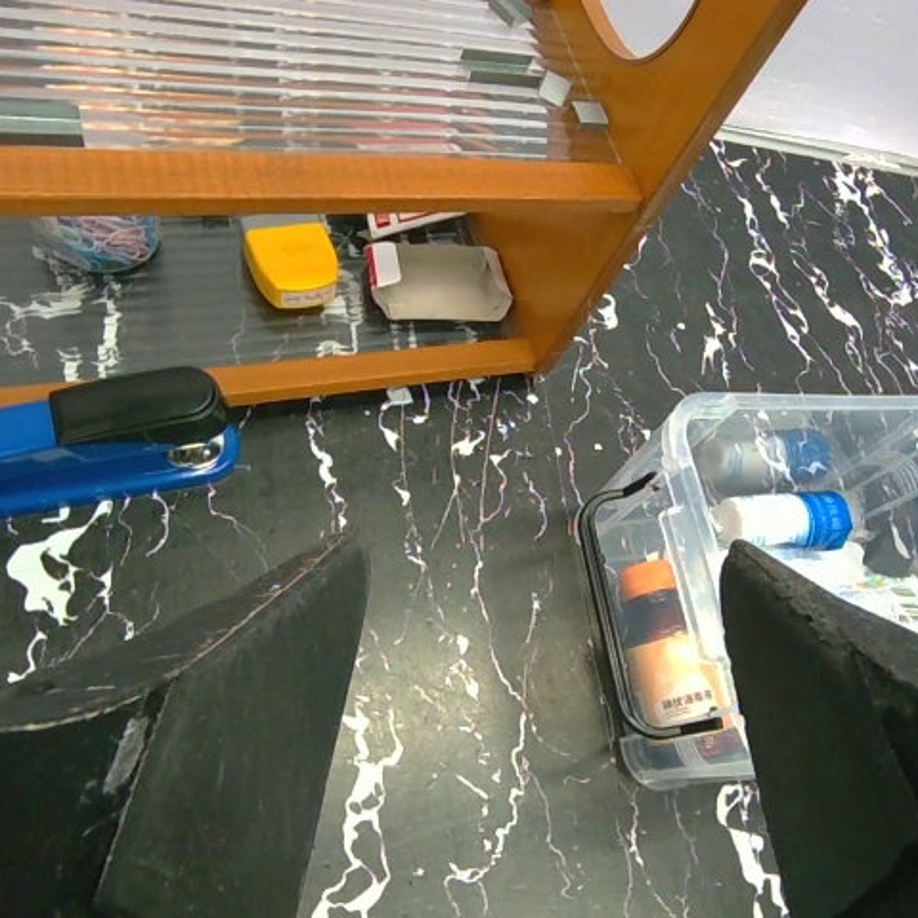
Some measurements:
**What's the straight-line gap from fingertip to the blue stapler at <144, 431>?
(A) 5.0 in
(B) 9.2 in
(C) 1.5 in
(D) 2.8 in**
B

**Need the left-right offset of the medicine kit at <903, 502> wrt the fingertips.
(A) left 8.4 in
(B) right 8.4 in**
B

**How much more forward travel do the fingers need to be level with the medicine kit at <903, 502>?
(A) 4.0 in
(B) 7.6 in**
B

